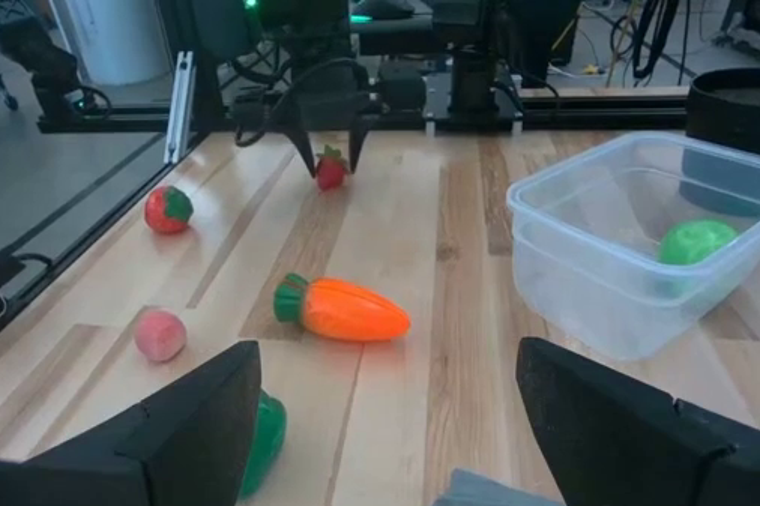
the orange carrot at (337, 308) width, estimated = 3.8 centimetres
the orange carrot at (337, 308) longest dimension = 8.9 centimetres
estimated depth of the green ball at (697, 237) = 32.3 centimetres
the green ball at (697, 237) / the orange carrot at (337, 308) distance = 24.4 centimetres
farther from viewpoint the orange carrot at (337, 308) vs the strawberry at (334, 165) = the strawberry
